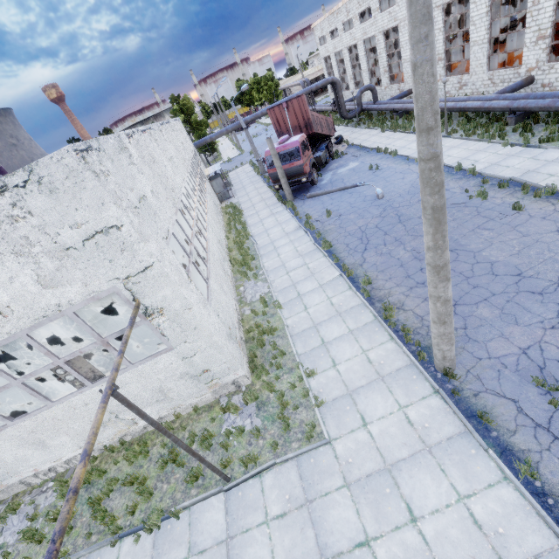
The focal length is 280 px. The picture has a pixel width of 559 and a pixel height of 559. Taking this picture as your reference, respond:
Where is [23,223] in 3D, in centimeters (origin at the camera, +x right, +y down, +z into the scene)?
(-515, -113, 562)

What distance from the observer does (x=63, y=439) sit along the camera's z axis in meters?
8.91

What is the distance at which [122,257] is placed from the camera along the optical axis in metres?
6.41

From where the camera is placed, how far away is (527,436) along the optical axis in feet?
19.1

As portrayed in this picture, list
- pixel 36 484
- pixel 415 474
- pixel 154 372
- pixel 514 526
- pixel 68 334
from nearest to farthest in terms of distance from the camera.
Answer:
1. pixel 514 526
2. pixel 415 474
3. pixel 154 372
4. pixel 36 484
5. pixel 68 334

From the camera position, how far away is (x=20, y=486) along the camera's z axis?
9.57m

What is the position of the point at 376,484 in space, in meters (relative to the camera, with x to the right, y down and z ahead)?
(2.13, 4.51, 6.16)

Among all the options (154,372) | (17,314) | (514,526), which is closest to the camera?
(514,526)

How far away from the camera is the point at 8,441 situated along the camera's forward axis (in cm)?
844

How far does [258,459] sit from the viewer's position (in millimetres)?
7488

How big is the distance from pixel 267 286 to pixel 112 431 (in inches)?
318

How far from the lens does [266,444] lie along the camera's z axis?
25.4 ft

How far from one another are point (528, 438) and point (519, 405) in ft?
2.29

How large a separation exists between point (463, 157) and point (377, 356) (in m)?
14.4

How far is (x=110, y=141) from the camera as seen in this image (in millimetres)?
7215

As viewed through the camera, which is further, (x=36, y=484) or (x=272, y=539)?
(x=36, y=484)

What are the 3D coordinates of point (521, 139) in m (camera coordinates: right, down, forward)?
(13.27, -7.67, 15.30)

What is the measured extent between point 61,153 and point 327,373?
8.43m

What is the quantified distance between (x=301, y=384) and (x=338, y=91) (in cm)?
3189

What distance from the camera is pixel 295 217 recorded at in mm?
18641

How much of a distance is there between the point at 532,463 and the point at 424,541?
262cm

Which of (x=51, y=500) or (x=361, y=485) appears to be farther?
(x=51, y=500)

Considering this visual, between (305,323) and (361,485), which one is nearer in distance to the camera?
(361,485)
